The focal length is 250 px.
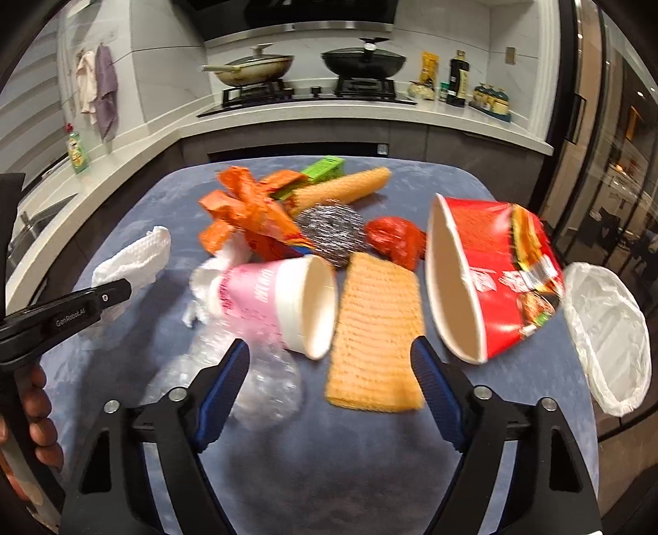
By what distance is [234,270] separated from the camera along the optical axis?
17.9cm

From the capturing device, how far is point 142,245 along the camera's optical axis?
0.169m

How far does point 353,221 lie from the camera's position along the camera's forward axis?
0.850 ft

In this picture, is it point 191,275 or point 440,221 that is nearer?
point 440,221

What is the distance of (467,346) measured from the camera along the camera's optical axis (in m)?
0.156

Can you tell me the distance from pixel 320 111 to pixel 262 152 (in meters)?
0.230

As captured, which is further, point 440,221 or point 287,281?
point 440,221

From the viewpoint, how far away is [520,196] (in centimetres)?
76.8

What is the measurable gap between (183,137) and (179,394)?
87.4 centimetres

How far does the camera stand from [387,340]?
0.186 meters

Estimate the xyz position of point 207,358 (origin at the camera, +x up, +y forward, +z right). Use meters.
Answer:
(-0.052, 0.143, -0.079)

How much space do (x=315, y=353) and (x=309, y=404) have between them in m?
0.039

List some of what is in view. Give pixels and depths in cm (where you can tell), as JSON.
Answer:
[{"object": "orange foam net", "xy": [376, 333]}, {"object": "pink paper cup", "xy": [284, 305], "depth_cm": 15.1}, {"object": "white-lined bin", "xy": [605, 333]}, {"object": "tipped red paper bucket", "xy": [493, 284], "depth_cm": 15.8}, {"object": "steel scourer", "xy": [333, 232], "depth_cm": 24.8}, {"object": "crumpled clear plastic wrap", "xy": [247, 379]}]

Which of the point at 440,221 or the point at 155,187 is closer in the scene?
the point at 440,221

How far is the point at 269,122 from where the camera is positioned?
0.648 m

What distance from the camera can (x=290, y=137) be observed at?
0.689 metres

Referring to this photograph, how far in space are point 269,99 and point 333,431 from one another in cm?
95.8

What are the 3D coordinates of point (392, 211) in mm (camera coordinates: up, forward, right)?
(88, 331, 84)
